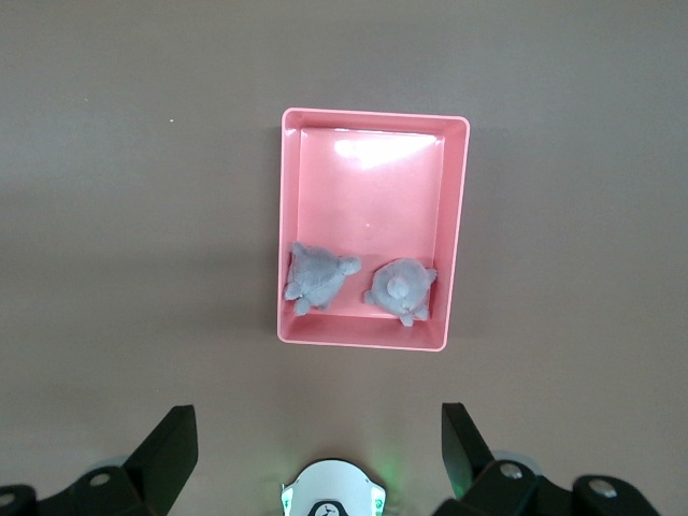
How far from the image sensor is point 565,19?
585 mm

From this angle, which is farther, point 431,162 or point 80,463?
point 80,463

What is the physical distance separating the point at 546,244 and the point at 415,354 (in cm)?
27.6

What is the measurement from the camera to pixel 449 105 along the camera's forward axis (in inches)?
24.27

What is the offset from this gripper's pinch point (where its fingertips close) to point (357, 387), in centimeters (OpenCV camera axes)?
(3.0, 16.2, 55.7)

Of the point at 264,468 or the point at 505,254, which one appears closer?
the point at 505,254

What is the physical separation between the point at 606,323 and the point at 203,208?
682 millimetres

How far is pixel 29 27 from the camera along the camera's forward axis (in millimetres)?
614

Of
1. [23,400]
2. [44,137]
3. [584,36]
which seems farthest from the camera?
[23,400]

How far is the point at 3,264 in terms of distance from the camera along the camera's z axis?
696mm

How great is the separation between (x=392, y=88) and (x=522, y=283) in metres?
0.367

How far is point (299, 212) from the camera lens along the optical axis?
0.662 metres

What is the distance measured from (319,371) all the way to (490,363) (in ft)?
0.954

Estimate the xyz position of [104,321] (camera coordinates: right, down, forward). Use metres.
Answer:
(-0.417, 0.107, 0.712)

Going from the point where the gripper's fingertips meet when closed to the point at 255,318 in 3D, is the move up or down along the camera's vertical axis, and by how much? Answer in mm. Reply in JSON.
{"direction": "down", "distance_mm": 40}

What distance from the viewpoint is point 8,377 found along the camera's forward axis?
2.436ft

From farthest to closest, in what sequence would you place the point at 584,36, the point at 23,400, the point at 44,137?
the point at 23,400 → the point at 44,137 → the point at 584,36

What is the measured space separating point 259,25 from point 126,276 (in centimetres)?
45.2

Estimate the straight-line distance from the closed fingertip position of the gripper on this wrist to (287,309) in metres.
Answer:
0.463

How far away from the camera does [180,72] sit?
620 mm

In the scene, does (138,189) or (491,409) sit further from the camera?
(491,409)

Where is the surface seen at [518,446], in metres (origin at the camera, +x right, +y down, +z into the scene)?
(0.306, 0.332, 0.734)

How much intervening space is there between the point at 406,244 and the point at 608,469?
0.550 m

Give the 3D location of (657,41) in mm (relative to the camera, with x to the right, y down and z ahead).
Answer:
(441, -310, 587)

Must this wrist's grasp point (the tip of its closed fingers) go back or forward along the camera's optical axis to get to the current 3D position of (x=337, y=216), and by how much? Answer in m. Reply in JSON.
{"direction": "forward", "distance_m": 0.497}

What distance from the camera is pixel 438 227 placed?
0.653m

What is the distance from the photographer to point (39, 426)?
2.499 feet
